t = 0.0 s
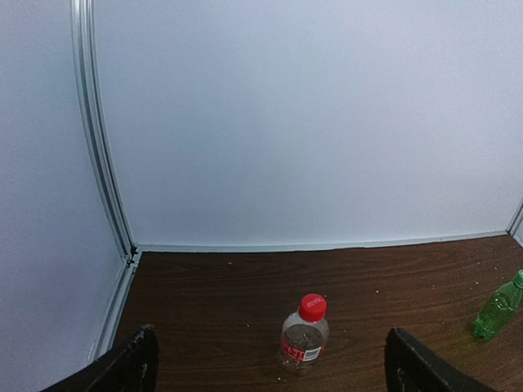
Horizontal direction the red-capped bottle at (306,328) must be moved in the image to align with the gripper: left.
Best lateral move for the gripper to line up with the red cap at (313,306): right.
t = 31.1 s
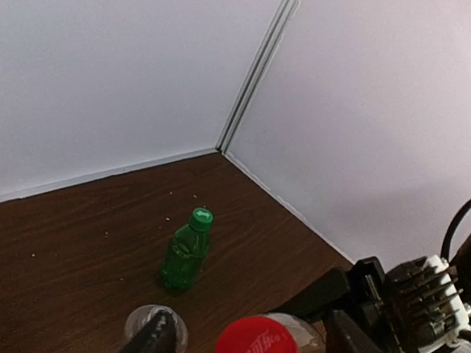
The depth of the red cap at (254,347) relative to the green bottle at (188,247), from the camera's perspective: closer.
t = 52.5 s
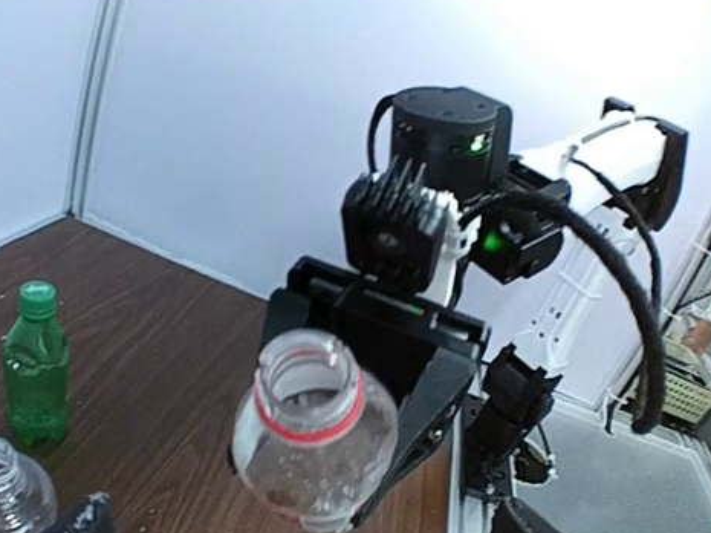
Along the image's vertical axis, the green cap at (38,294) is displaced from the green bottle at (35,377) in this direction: up.
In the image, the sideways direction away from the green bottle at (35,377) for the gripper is right.
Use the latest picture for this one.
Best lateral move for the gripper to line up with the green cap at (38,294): left.
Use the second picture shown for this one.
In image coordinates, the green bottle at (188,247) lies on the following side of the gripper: left.
